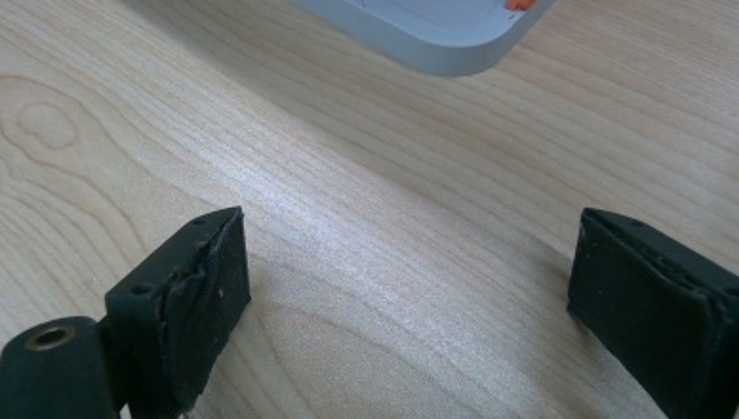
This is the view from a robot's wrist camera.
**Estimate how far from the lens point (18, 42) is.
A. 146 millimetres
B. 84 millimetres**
A

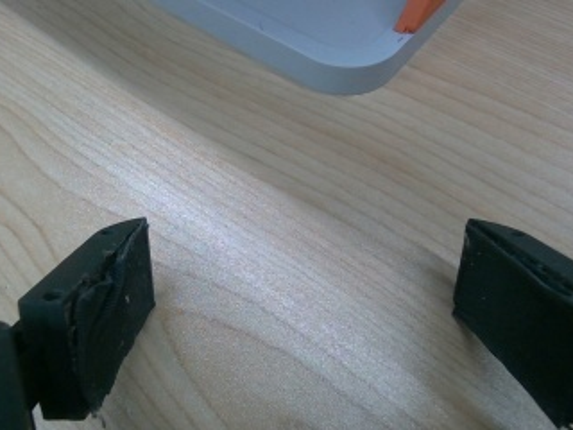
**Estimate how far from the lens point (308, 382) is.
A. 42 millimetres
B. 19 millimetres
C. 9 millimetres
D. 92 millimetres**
D

